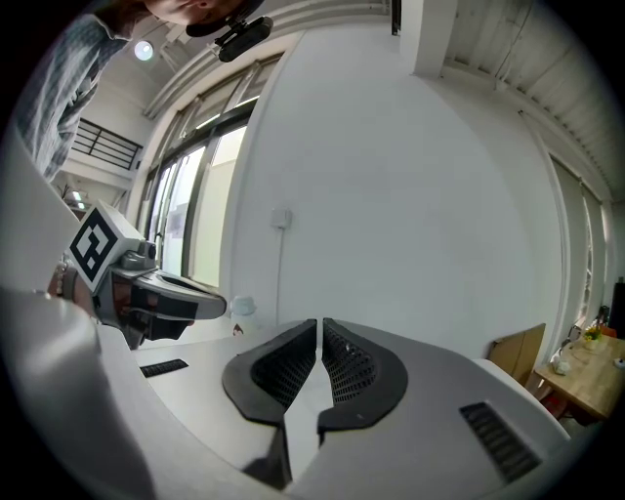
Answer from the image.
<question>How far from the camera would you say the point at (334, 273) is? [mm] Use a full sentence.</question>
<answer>Looking through the camera, the point at (334, 273) is about 595 mm away.</answer>
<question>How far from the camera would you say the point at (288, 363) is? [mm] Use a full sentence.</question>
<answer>Looking through the camera, the point at (288, 363) is about 70 mm away.</answer>
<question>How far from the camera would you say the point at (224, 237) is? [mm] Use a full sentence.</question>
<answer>Looking through the camera, the point at (224, 237) is about 747 mm away.</answer>
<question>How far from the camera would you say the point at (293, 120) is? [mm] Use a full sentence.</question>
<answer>Looking through the camera, the point at (293, 120) is about 712 mm away.</answer>
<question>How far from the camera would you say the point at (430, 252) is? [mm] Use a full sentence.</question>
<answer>Looking through the camera, the point at (430, 252) is about 495 mm away.</answer>
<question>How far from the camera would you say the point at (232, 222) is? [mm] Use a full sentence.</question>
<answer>Looking through the camera, the point at (232, 222) is about 740 mm away.</answer>
